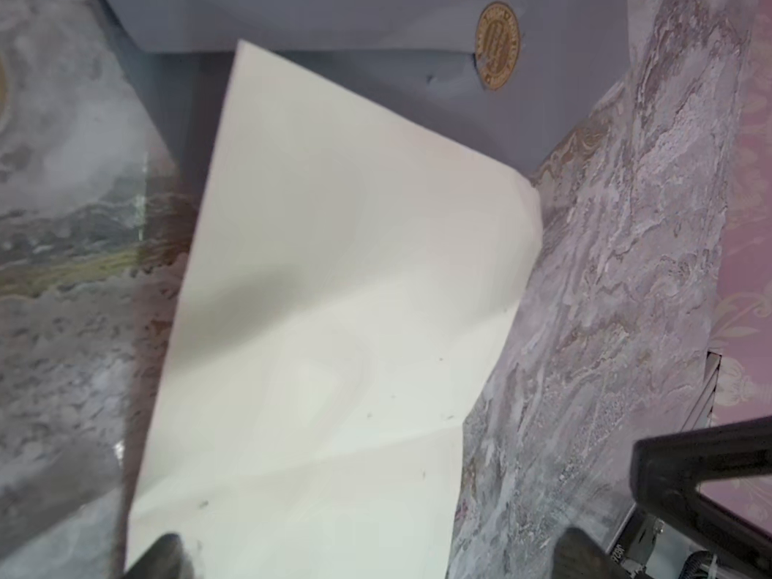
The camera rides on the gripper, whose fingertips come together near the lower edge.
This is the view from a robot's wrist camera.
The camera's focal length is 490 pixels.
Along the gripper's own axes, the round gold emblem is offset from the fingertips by 1.7 inches right, 3.2 inches up and 4.8 inches forward.
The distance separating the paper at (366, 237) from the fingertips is 2.7 inches.
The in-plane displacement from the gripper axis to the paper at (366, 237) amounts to 0.1 inches left and 1.5 inches up.
